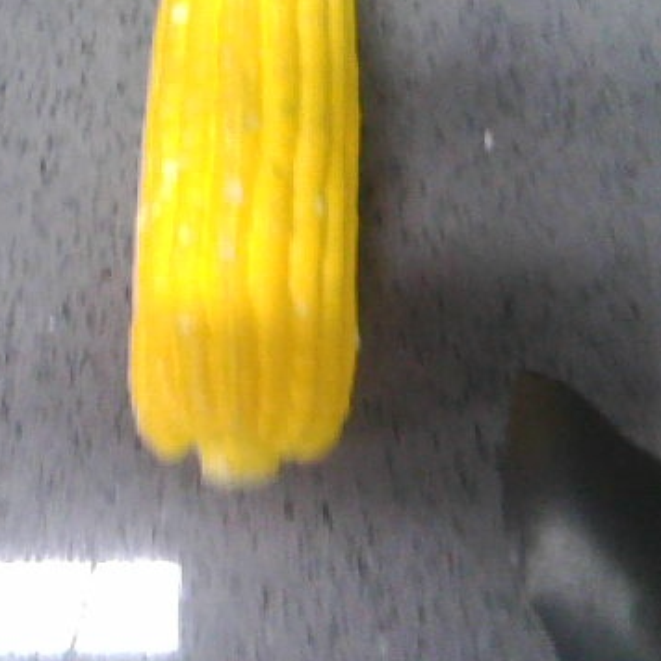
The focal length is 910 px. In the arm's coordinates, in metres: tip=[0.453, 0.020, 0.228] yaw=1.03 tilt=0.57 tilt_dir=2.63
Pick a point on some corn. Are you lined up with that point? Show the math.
Corn: pixel (242, 338)
Spot straight below the gripper: (251, 456)
Gap right in the picture ≈ -0.001 m
Gap up in the picture ≈ 0.024 m
Picture right, in the arm's axes = (cos(yaw), sin(yaw)) = (cos(1.03), sin(1.03)) = (0.515, 0.857)
Picture up, in the arm's axes = (-sin(yaw), cos(yaw)) = (-0.857, 0.515)
Move = gap right × picture right + gap up × picture up = -0.001 × (0.515, 0.857) + 0.024 × (-0.857, 0.515) = (-0.021, 0.012) m
Goal = tip + move = (0.453, 0.020) + (-0.021, 0.012) = (0.432, 0.032) m
Distance to move = √((-0.021)² + 0.012²) = 0.024 m
Lined up (within 0.02 m)? 0.024 ≥ 0.02, so no
